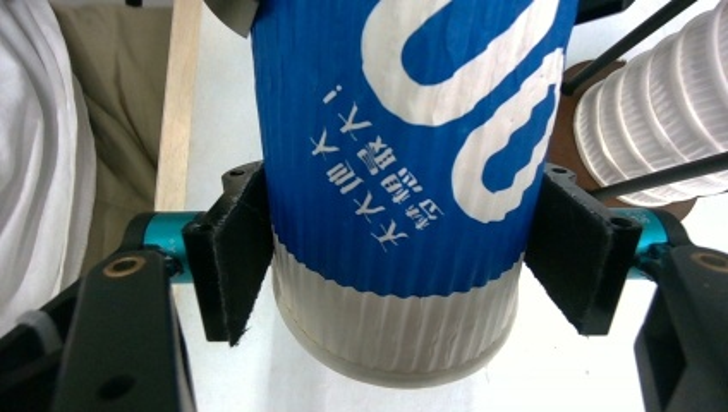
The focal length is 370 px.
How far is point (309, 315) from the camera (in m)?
0.09
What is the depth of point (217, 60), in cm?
19.1
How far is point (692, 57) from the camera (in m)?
0.15
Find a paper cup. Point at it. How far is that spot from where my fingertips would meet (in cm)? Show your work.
Where the fingertips would meet: pixel (393, 227), depth ~ 11.2 cm
Paper cup: pixel (407, 86), depth ~ 6.2 cm
Forward = object depth - fingertip depth = 6.2 - 11.2 = -5.0 cm
Right of the fingertips ~ -0.2 cm
Down from the fingertips ~ -2.6 cm
Distance = sqrt(forward**2 + right**2 + down**2) = sqrt((-5.0)**2 + (-0.2)**2 + (-2.6)**2) = 5.6 cm
